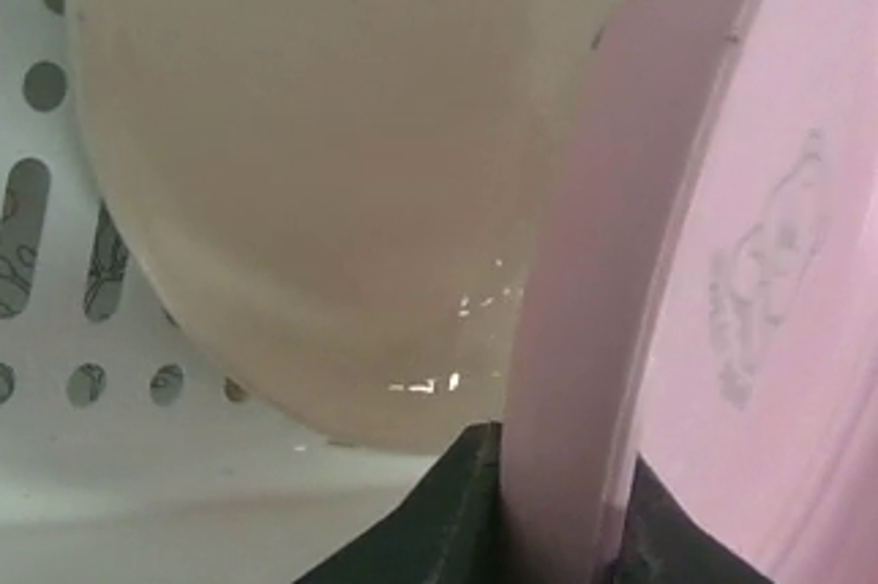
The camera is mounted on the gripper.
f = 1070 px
Checking alignment with the pink plate seen at (805,162): does the arm go left or right? Reply in plain English.

For alignment with the pink plate seen at (805,162), the direction of travel is right.

How far forward along the tool axis does the pink plate seen at (805,162) sit relative to the gripper's fingertips? No need to be exact. Reply in plain English.

The approach depth from the fingertips to the pink plate seen at (805,162) is about 56 millimeters.

